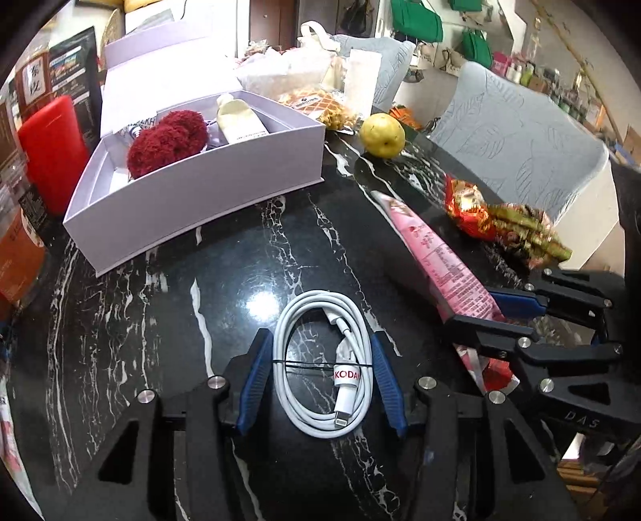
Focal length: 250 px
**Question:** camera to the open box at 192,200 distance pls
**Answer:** roughly 6.3 in

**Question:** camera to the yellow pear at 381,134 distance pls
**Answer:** roughly 9.1 in

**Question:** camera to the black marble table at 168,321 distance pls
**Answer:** roughly 5.0 in

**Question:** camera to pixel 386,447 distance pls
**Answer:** roughly 3.8 in

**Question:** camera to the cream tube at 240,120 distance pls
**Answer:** roughly 8.9 in

